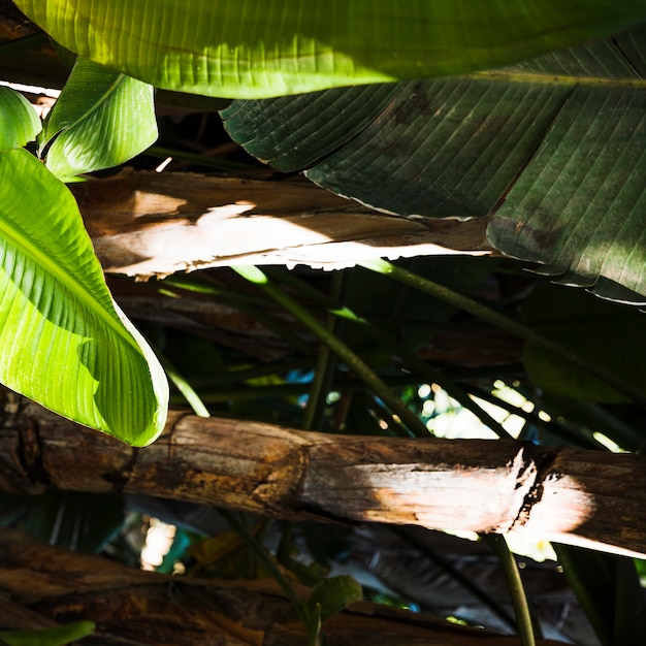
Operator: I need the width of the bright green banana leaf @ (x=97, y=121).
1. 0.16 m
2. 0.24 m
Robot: 1.
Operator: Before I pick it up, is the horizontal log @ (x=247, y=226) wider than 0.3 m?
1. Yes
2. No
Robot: 2.
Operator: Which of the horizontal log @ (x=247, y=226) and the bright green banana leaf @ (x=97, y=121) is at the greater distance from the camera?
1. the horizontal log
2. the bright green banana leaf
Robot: 1.
